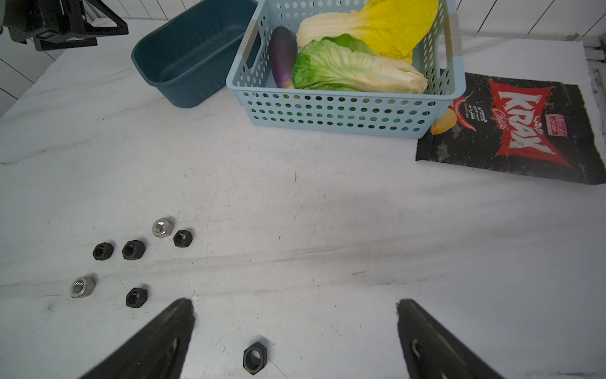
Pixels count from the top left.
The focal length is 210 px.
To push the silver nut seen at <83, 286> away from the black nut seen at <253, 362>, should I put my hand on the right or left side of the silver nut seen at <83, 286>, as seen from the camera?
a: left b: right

b

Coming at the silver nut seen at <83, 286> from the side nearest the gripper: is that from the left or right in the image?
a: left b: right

b

